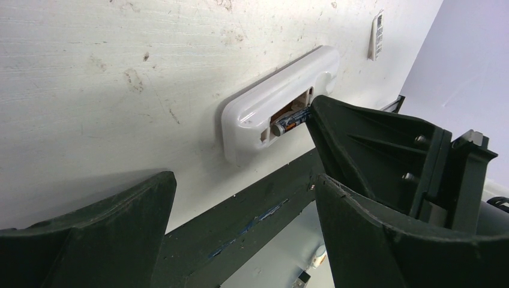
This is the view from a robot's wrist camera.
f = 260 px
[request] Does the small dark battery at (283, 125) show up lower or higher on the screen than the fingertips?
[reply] Higher.
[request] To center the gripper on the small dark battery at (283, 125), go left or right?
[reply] Right.
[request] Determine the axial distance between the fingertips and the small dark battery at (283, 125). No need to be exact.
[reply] Approximately 2 in.
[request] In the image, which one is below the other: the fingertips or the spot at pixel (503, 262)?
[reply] The spot at pixel (503, 262).
